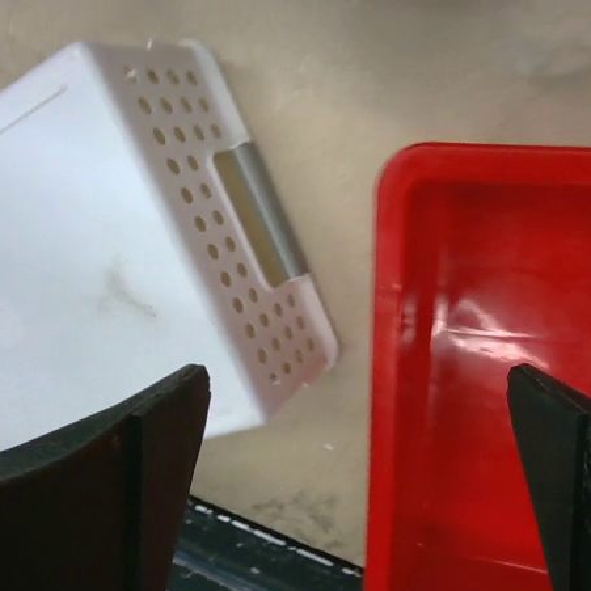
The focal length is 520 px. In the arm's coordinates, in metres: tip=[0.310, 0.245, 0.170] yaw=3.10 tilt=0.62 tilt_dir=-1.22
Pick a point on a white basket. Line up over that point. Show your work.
White basket: at (53, 262)
Spot straight below the gripper: (410, 300)
Error right in the picture ≈ -0.177 m
Error up in the picture ≈ 0.011 m
Picture right, in the arm's axes = (cos(yaw), sin(yaw)) = (cos(3.10), sin(3.10)) = (-0.999, 0.042)
Picture up, in the arm's axes = (-sin(yaw), cos(yaw)) = (-0.042, -0.999)
Move = error right × picture right + error up × picture up = -0.177 × (-0.999, 0.042) + 0.011 × (-0.042, -0.999) = (0.176, -0.018) m
New position = tip + move = (0.310, 0.245) + (0.176, -0.018) = (0.486, 0.227) m
Distance to move = √(0.176² + (-0.018)²) = 0.177 m
Already lined up (within 0.02 m)? 0.177 ≥ 0.02, so no
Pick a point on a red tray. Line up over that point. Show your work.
Red tray: at (564, 328)
Spot straight below the gripper: (410, 300)
Error right in the picture ≈ 0.073 m
Error up in the picture ≈ -0.031 m
Picture right, in the arm's axes = (cos(yaw), sin(yaw)) = (cos(3.10), sin(3.10)) = (-0.999, 0.042)
Picture up, in the arm's axes = (-sin(yaw), cos(yaw)) = (-0.042, -0.999)
Move = error right × picture right + error up × picture up = 0.073 × (-0.999, 0.042) + (-0.031) × (-0.042, -0.999) = (-0.072, 0.034) m
New position = tip + move = (0.310, 0.245) + (-0.072, 0.034) = (0.238, 0.279) m
Distance to move = √((-0.072)² + 0.034²) = 0.080 m
Already lined up (within 0.02 m)? 0.080 ≥ 0.02, so no
